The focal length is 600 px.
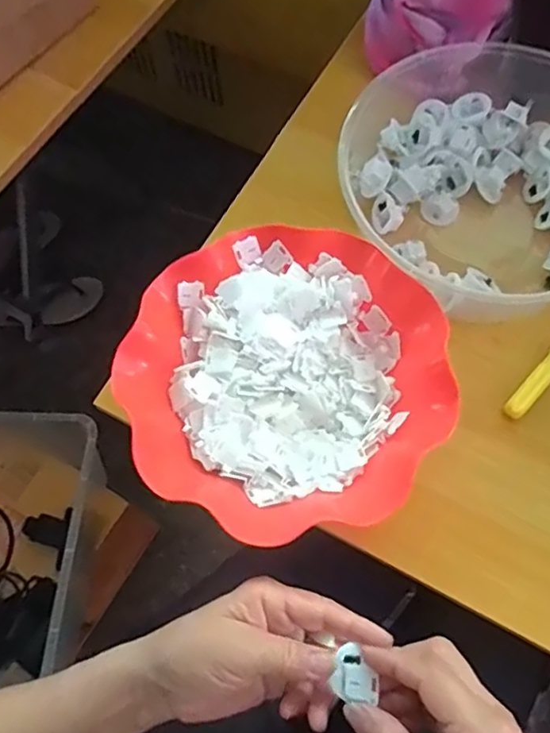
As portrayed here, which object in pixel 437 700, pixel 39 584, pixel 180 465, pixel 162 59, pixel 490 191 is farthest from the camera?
pixel 162 59

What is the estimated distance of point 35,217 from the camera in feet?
3.764

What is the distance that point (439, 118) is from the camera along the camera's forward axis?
0.525 m

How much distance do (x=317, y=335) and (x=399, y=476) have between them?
0.118 meters

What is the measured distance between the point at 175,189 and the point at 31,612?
0.796m

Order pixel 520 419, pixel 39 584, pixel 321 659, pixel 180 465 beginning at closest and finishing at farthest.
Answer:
pixel 321 659, pixel 180 465, pixel 520 419, pixel 39 584

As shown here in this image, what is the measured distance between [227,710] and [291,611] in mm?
74

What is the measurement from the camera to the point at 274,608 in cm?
36.2

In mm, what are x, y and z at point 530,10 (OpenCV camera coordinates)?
(252, -350, 600)

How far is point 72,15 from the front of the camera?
2.343ft

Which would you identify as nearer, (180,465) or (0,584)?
(180,465)

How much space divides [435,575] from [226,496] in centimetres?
16.0

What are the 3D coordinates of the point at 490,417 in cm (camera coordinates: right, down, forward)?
(16.8, 4.0, 46.4)

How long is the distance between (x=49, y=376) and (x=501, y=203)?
892 millimetres

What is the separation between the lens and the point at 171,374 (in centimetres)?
44.6

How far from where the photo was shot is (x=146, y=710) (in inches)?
14.17

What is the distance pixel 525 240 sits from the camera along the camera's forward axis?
0.518m

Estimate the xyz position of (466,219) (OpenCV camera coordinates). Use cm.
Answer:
(17.2, -13.2, 54.2)

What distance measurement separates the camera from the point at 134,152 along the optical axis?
3.754 feet

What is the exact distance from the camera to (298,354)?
1.430 feet

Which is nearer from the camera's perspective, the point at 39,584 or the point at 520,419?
the point at 520,419

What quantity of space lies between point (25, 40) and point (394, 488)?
24.80 inches

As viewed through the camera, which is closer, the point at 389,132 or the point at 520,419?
the point at 520,419
